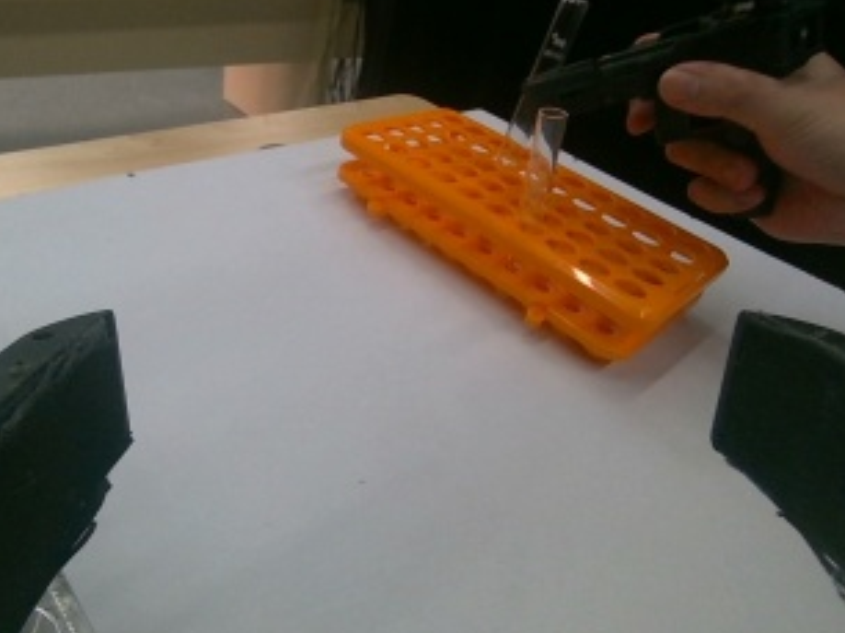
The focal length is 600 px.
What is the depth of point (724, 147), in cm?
32.7
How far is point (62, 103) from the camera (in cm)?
206.3
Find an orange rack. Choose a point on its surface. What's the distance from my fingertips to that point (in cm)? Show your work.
Where the fingertips would meet: at (409, 331), depth ≈ 11.2 cm
Orange rack: at (603, 269), depth ≈ 33.5 cm
Forward = object depth - fingertip depth = 33.5 - 11.2 = 22.3 cm
Right of the fingertips ≈ 12.9 cm
Down from the fingertips ≈ -3.1 cm
Distance = √(forward² + right² + down²) = √(22.3² + 12.9² + (-3.1)²) = 25.9 cm
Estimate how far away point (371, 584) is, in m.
0.221
